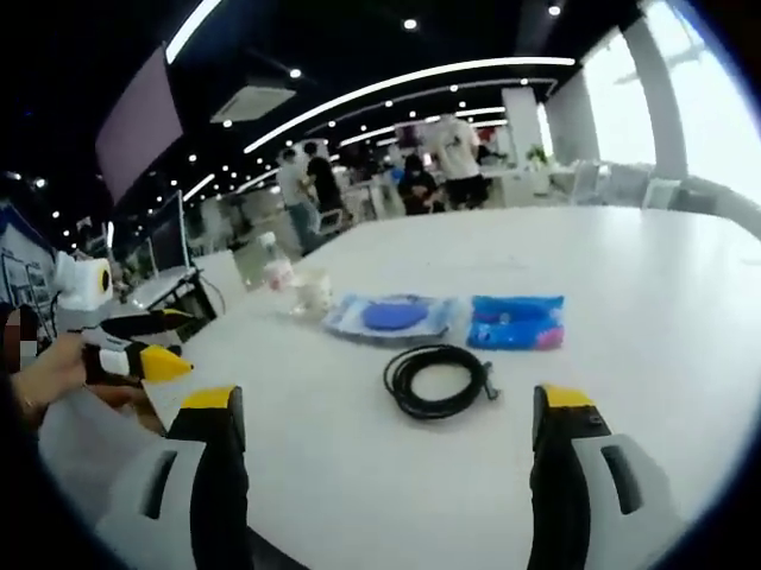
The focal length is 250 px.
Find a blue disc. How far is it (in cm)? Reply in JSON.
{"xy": [382, 315], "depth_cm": 40.6}
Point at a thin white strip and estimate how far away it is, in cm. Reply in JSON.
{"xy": [450, 68], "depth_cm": 281.8}
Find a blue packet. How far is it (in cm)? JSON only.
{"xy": [505, 323], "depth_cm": 30.8}
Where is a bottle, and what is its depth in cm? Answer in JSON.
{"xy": [278, 270], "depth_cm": 46.5}
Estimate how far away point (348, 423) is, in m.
0.238
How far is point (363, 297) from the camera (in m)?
0.477
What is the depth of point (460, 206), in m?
2.626
